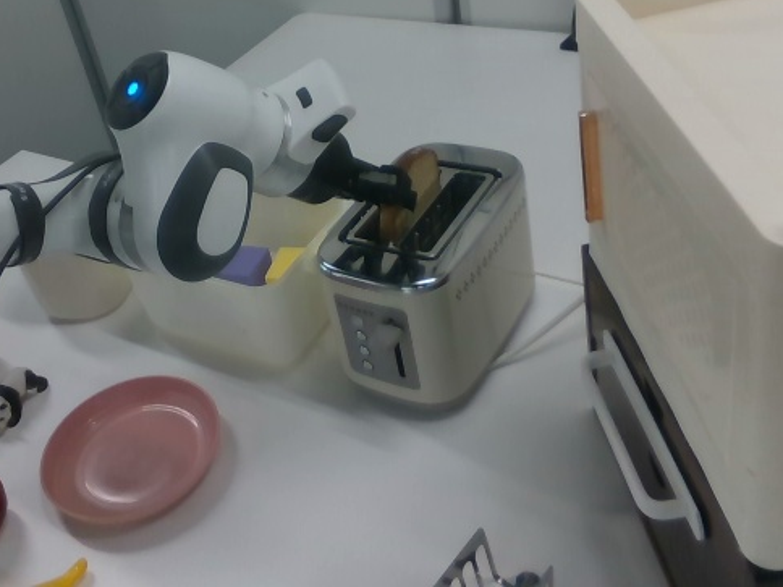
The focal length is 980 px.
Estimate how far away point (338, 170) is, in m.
0.890
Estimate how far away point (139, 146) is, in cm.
75.5
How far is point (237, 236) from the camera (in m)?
0.786
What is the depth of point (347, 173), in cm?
89.8
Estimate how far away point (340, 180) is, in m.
0.896
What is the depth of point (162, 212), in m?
0.756
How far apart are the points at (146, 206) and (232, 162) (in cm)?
7.6
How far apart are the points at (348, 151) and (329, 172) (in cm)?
3.5
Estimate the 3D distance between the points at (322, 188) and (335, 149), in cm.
3.7
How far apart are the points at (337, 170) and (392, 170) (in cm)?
5.4
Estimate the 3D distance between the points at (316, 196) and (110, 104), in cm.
22.0
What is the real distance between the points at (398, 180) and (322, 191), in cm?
7.4
